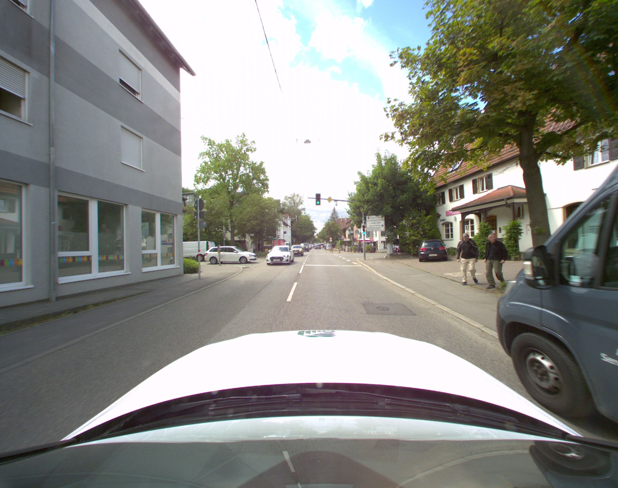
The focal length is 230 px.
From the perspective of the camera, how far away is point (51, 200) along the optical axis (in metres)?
6.47

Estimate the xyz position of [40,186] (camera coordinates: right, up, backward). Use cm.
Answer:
(-733, 148, -621)

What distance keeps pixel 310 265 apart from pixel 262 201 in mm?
16788

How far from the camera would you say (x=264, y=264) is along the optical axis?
18.1 meters

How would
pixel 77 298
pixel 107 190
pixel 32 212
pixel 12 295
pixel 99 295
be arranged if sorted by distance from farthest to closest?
pixel 107 190, pixel 99 295, pixel 77 298, pixel 32 212, pixel 12 295

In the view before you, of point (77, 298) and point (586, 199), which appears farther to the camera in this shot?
point (77, 298)

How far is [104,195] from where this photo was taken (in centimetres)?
797

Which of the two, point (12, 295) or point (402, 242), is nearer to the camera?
point (12, 295)

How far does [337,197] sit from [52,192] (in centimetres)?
1743

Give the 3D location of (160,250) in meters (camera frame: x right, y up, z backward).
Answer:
(-7.08, -0.35, -10.74)

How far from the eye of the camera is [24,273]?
6.07m

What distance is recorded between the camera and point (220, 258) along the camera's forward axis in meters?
17.4

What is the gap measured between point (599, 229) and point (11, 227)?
35.9ft

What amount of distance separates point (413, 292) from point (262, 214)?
24573 mm

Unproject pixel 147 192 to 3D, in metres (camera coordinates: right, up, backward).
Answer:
(-7.08, 2.10, -9.89)

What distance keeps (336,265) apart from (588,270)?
15379 mm

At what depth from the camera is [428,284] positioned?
8.44m

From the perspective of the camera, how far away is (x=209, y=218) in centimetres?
2491

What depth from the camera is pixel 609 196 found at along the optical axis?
62.5 inches

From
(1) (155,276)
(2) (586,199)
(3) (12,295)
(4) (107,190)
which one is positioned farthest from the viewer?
(1) (155,276)

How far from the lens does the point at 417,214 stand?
64.5 ft

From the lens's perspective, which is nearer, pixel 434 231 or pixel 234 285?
pixel 234 285

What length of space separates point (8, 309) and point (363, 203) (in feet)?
68.3
